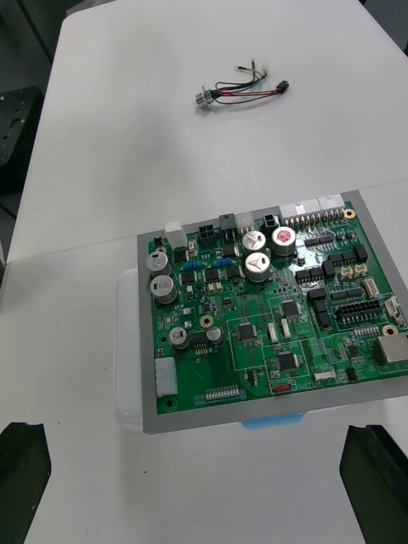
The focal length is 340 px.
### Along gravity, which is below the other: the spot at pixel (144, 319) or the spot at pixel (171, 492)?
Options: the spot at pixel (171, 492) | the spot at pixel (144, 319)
the spot at pixel (171, 492)

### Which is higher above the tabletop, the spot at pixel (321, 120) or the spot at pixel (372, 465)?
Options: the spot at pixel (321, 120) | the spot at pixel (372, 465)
the spot at pixel (372, 465)

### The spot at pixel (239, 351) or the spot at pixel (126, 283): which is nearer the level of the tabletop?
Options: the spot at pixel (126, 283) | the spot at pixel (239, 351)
the spot at pixel (126, 283)

